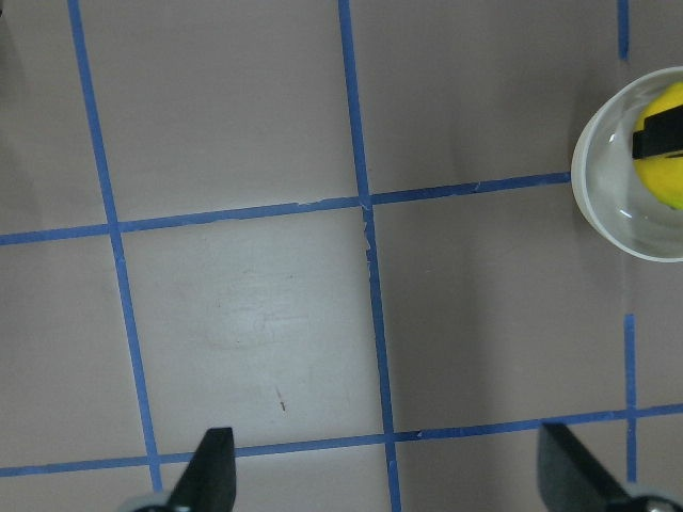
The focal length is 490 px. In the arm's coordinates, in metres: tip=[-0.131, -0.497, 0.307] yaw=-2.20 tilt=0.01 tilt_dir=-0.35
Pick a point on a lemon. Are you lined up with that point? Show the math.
Lemon: pixel (660, 173)
Where the gripper would land: (360, 284)
Gap right in the picture ~ 0.236 m
Gap up in the picture ~ 0.096 m
Picture right, in the arm's axes = (cos(yaw), sin(yaw)) = (cos(-2.20), sin(-2.20)) = (-0.589, -0.808)
Picture up, in the arm's axes = (-sin(yaw), cos(yaw)) = (0.808, -0.589)
Move = gap right * picture right + gap up * picture up = 0.236 * (-0.589, -0.808) + 0.096 * (0.808, -0.589) = (-0.061, -0.247) m
New position = tip + move = (-0.131, -0.497) + (-0.061, -0.247) = (-0.192, -0.744) m
Length of the move = sqrt((-0.061)**2 + (-0.247)**2) = 0.254 m
Lined up (within 0.02 m)? 0.254 >= 0.02, so no
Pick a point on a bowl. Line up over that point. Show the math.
Bowl: pixel (622, 210)
Where the gripper would land: (360, 284)
Gap right in the picture ~ 0.242 m
Gap up in the picture ~ 0.066 m
Picture right, in the arm's axes = (cos(yaw), sin(yaw)) = (cos(-2.20), sin(-2.20)) = (-0.589, -0.808)
Picture up, in the arm's axes = (-sin(yaw), cos(yaw)) = (0.808, -0.589)
Move = gap right * picture right + gap up * picture up = 0.242 * (-0.589, -0.808) + 0.066 * (0.808, -0.589) = (-0.089, -0.234) m
New position = tip + move = (-0.131, -0.497) + (-0.089, -0.234) = (-0.220, -0.731) m
Length of the move = sqrt((-0.089)**2 + (-0.234)**2) = 0.250 m
Lined up already (within 0.02 m)? 0.250 >= 0.02, so no
